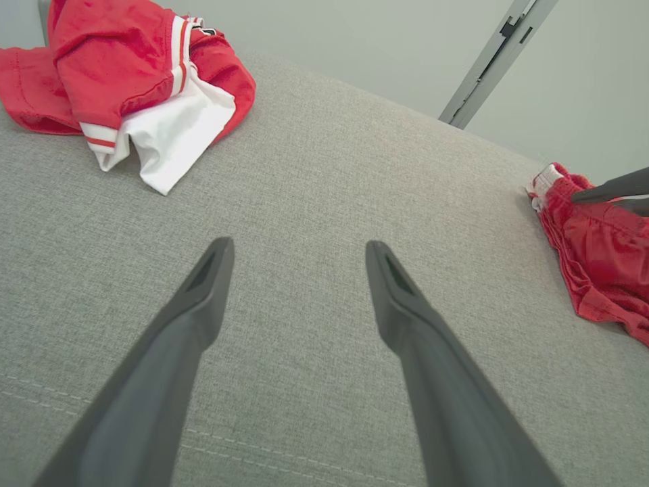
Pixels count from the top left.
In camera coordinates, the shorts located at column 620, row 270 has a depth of 299 millimeters.
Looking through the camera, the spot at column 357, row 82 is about 818 millimeters away.
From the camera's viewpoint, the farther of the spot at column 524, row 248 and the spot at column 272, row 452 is the spot at column 524, row 248.
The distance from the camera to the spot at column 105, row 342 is 161 millimeters.
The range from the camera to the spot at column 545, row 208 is 362 millimeters.
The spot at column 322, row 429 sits 183 millimeters from the camera.
